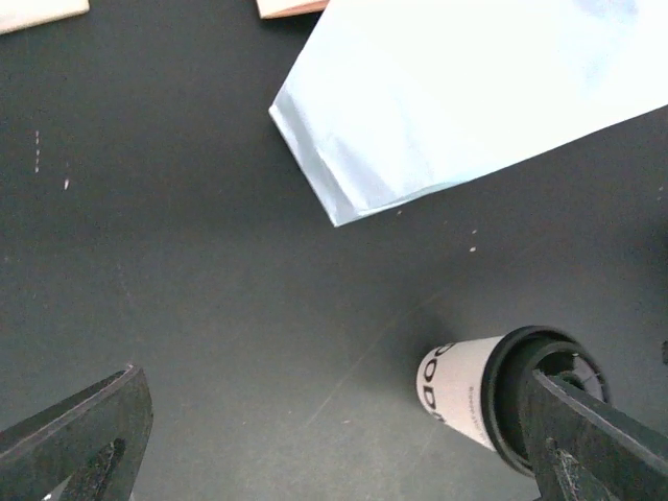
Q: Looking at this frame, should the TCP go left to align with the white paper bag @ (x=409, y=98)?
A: no
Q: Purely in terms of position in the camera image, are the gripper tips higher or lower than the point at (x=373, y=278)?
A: lower
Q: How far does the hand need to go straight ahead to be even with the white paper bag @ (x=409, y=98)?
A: 14.1cm
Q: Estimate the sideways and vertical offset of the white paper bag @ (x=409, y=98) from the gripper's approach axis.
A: right by 3.4cm / up by 5.3cm
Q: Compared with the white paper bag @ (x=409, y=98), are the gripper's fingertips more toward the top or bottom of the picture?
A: bottom
